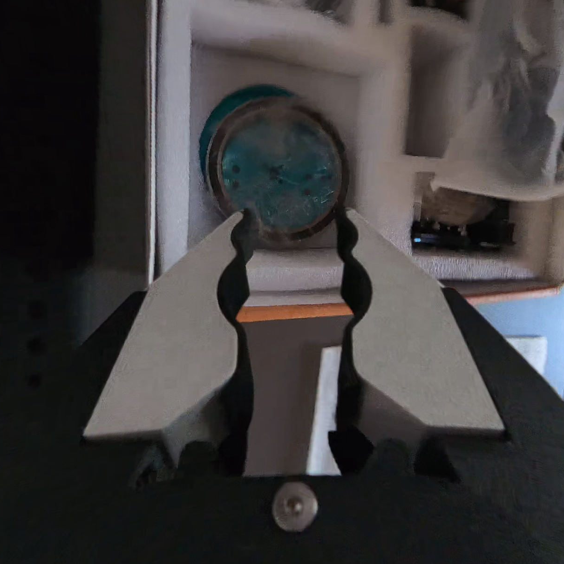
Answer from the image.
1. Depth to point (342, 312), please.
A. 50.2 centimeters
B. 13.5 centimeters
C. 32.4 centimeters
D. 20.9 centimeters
D
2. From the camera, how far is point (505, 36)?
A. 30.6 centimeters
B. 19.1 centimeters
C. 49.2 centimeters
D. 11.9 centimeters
B
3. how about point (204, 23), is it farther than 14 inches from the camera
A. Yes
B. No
B
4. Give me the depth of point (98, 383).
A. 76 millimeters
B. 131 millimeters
A
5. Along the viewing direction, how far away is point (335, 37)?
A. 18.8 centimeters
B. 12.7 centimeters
A
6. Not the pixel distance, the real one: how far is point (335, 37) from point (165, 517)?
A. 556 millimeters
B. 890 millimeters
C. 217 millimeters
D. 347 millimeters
C
